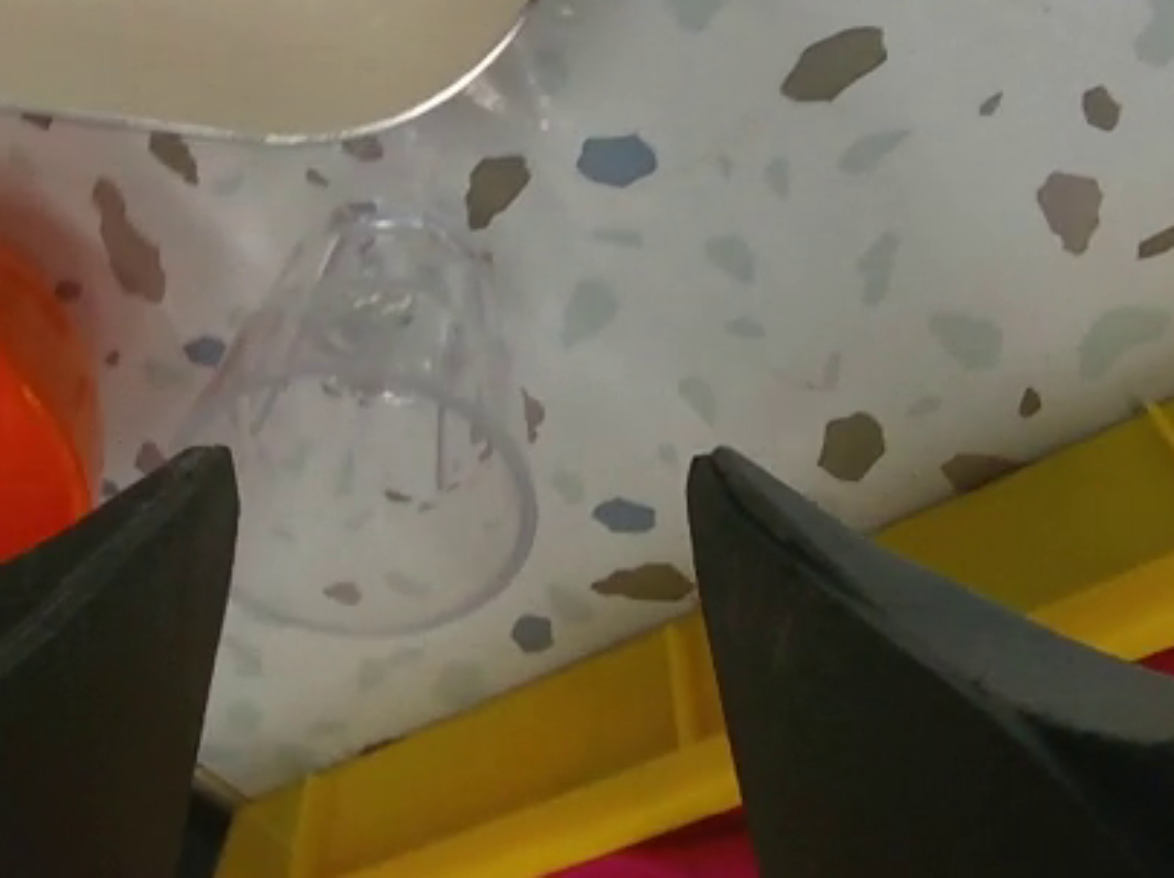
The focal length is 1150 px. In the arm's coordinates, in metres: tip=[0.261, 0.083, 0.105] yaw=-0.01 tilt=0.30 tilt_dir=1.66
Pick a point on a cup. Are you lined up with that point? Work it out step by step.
Cup: pixel (389, 421)
Spot straight below the gripper: (479, 141)
Error right in the image ≈ -0.022 m
Error up in the image ≈ -0.075 m
Image right, in the arm's axes = (cos(yaw), sin(yaw)) = (cos(-0.01), sin(-0.01)) = (1.000, -0.010)
Image up, in the arm's axes = (-sin(yaw), cos(yaw)) = (0.010, 1.000)
Move = error right * image right + error up * image up = -0.022 * (1.000, -0.010) + (-0.075) * (0.010, 1.000) = (-0.023, -0.075) m
Target = tip + move = (0.261, 0.083) + (-0.023, -0.075) = (0.238, 0.008) m
Length of the move = sqrt((-0.023)^2 + (-0.075)^2) = 0.078 m
Lined up (within 0.02 m)? 0.078 >= 0.02, so no
